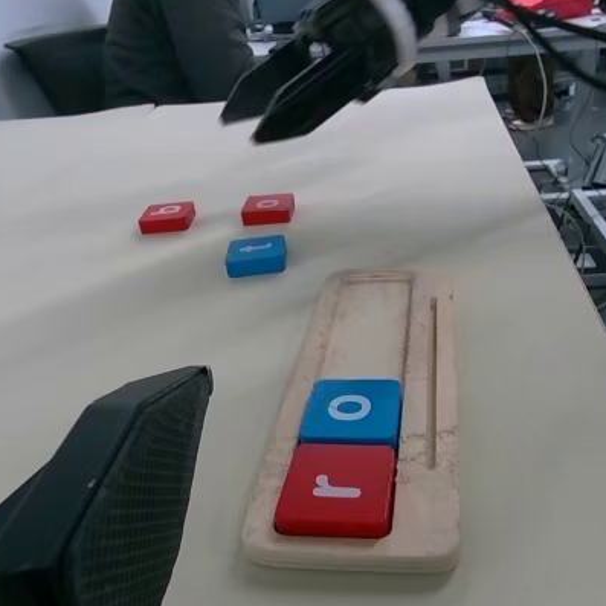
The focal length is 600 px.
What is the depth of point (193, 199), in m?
0.410
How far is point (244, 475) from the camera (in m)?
0.182
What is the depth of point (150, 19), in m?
0.892
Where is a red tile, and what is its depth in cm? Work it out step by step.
Location: (338, 489)
Endpoints: (282, 489), (393, 493)
Apparent size = √((393 - 282)² + (493 - 489)²) = 111 px
Actual size ≈ 3.0 cm
Distance from the camera = focal length · actual size / apparent size = 600 · 3.0 / 111 = 16.2 cm
